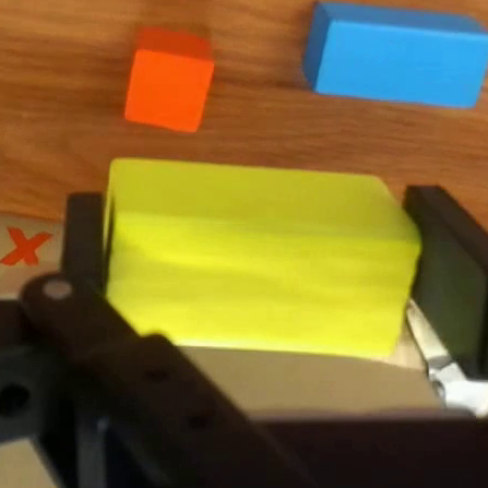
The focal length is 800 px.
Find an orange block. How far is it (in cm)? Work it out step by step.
Location: (170, 80)
Opposite edges: (161, 128), (179, 31)
Size in the image = sqrt((179 - 161)**2 + (128 - 31)**2) = 99 px
Real size ~ 3.9 cm
Depth = focal length * real size / size in the image = 800 * 3.9 / 99 = 31.5 cm
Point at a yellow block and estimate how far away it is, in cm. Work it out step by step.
Location: (263, 260)
Opposite edges: (254, 349), (267, 168)
Size in the image = sqrt((267 - 254)**2 + (349 - 168)**2) = 181 px
Real size ~ 3.8 cm
Depth = focal length * real size / size in the image = 800 * 3.8 / 181 = 16.8 cm
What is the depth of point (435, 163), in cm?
33.9
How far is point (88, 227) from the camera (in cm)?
14.4
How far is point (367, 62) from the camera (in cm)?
29.1
